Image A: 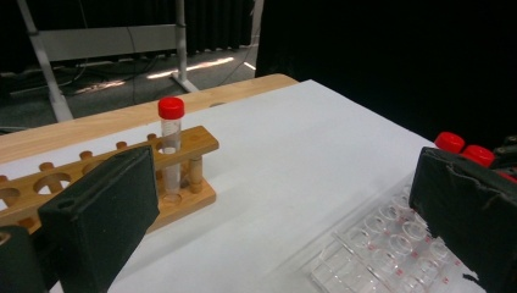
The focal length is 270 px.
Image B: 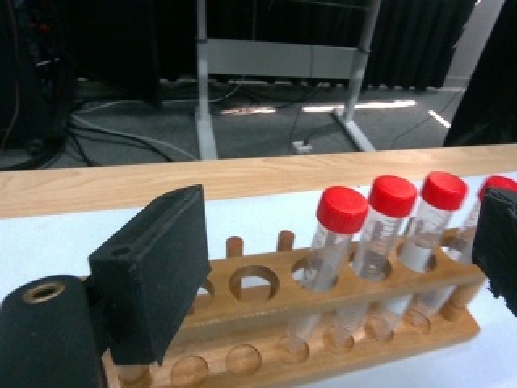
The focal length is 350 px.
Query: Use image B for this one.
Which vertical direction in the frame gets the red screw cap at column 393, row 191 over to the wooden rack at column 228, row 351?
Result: down
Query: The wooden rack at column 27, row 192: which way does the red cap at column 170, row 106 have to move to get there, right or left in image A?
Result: left
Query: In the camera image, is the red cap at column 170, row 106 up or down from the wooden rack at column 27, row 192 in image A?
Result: up
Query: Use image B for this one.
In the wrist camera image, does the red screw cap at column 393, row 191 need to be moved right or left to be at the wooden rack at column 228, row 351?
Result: left
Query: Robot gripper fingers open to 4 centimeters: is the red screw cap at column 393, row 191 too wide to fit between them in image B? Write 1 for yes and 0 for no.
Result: 0
